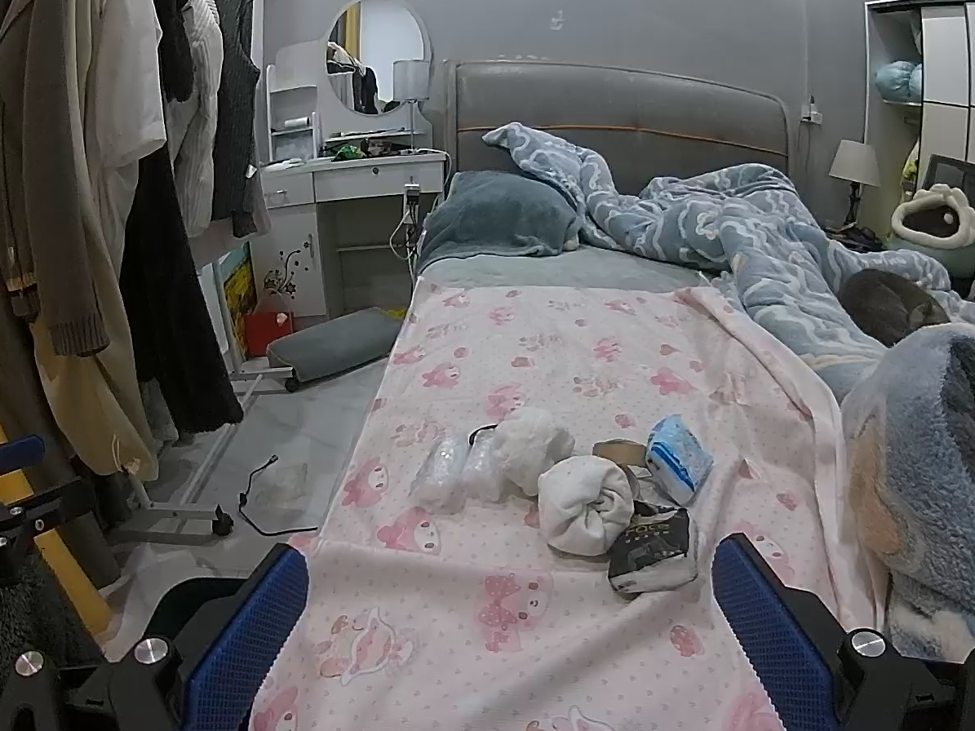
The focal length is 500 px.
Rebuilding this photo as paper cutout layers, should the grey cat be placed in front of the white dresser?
yes
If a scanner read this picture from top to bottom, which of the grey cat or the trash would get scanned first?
the grey cat
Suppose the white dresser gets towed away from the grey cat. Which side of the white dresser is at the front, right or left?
left
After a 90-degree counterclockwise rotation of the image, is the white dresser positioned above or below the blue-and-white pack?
below
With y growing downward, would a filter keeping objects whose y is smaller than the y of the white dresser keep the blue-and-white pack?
no
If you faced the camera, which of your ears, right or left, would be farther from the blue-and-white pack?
right
